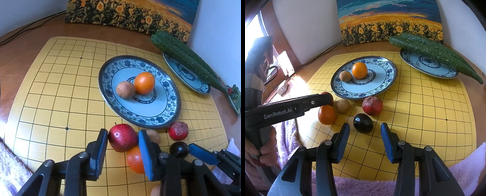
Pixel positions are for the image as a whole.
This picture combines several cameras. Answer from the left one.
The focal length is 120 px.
**distance camera the yellow grid board seen at column 54, row 94
a: 0.148m
b: 0.094m**
a

**Estimate how far from the lens the red apple seen at column 122, row 138 is.
a: 0.172m
b: 0.068m
c: 0.274m
d: 0.109m**
d

**Is the separation between the spot at column 174, row 142 and the camera under 0.2m?
a: Yes
b: No**
a

**depth from camera for the spot at column 110, row 88
a: 0.175m
b: 0.537m
c: 0.307m
d: 0.100m**
a

**What is the depth value of the spot at column 193, row 138?
a: 0.112m
b: 0.176m**
b

**Ranking the spot at column 68, row 143 and the spot at column 157, row 72 by distance from the camera, which comes out farther?
a: the spot at column 157, row 72
b: the spot at column 68, row 143**
a

